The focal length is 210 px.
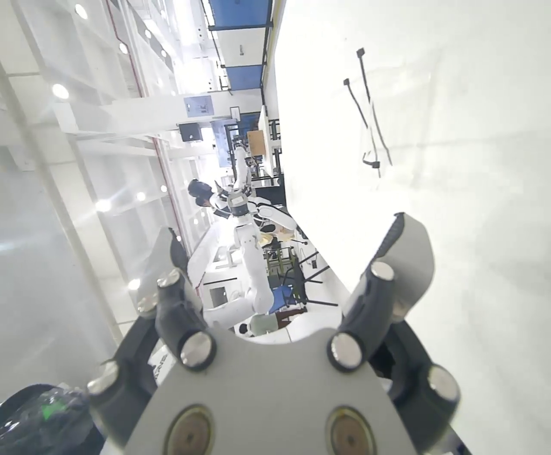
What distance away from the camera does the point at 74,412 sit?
432mm

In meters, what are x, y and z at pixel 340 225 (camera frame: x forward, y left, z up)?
(0.335, -0.107, -0.014)

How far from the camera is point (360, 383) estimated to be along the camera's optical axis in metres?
0.052

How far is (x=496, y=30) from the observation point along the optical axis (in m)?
0.101

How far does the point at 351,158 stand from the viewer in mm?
268

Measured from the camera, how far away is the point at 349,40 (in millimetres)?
229

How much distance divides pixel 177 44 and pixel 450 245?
21.103 feet

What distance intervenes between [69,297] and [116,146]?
3110 mm

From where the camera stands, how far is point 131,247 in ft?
14.140

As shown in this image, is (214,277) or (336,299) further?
(214,277)

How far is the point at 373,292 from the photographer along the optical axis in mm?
72

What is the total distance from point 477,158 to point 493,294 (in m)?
0.085

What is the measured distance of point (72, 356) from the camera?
3350mm

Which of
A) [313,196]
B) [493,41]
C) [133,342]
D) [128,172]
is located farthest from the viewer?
[128,172]

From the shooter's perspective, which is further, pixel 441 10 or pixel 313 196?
pixel 313 196

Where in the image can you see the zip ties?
(370, 104)

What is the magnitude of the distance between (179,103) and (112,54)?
1.580 metres

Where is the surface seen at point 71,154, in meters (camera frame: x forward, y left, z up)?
(3.408, 3.728, 1.140)
